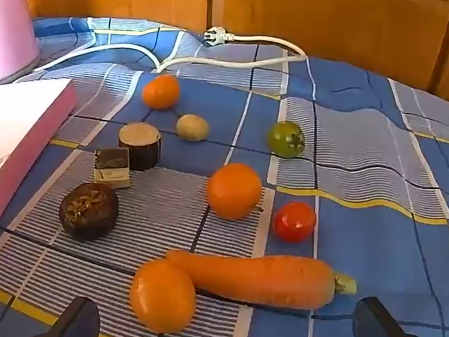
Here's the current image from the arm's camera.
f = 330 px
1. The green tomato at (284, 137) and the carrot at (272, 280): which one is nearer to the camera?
The carrot
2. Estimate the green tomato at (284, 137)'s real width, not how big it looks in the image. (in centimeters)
3.3cm
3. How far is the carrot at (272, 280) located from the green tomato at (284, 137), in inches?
5.8in
